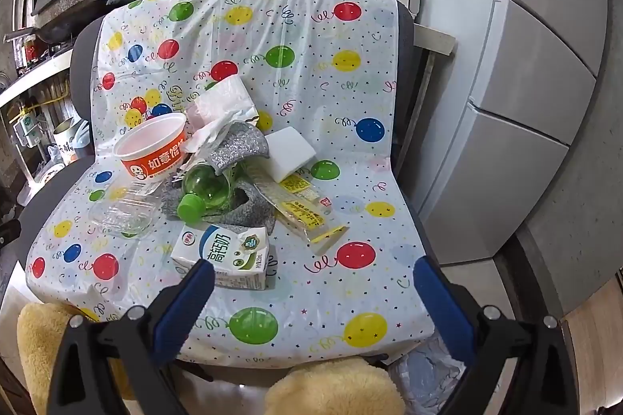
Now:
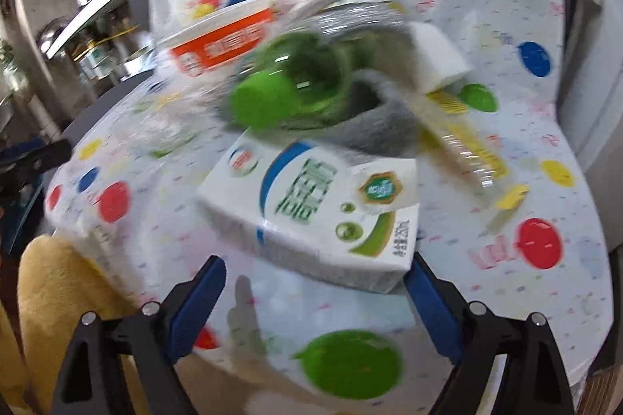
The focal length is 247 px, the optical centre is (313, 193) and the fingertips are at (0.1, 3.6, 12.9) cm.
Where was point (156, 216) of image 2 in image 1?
[139, 272]
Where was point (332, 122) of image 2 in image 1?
[226, 211]
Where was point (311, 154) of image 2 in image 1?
[218, 231]
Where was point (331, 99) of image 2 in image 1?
[224, 198]
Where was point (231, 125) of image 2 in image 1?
[171, 216]
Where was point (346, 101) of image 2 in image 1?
[232, 198]
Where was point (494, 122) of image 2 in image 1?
[334, 186]
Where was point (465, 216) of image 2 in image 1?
[303, 249]
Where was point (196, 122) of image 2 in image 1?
[149, 214]
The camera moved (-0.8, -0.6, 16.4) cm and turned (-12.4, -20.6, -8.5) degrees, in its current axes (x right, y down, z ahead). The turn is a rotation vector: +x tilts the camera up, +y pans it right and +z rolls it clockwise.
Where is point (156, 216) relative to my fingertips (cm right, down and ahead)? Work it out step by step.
Match in image 1: (139, 272)
Lens distortion: too large to triangulate
Estimated depth ≈ 15.7 cm
Right of the camera ≈ -11.7 cm
Down from the camera ≈ 1.7 cm
From the fingertips = (right, down, depth) - fingertips = (-11.7, 1.7, 15.7) - (0.1, 3.6, 12.9) = (-11.8, -1.9, 2.8) cm
Between the fingers? no
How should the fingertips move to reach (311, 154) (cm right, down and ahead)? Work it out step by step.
Match in image 1: (218, 231)
Lens distortion: too large to triangulate
Estimated depth ≈ 14.1 cm
Right of the camera = (x - centre x) × depth / focal length = (311 - 313) × 14.1 / 247 = -0.1 cm
Down from the camera = (y - centre y) × depth / focal length = (154 - 193) × 14.1 / 247 = -2.2 cm
From the fingertips = (right, down, depth) - fingertips = (-0.1, -2.2, 14.1) - (0.1, 3.6, 12.9) = (-0.2, -5.8, 1.2) cm
Between the fingers? no
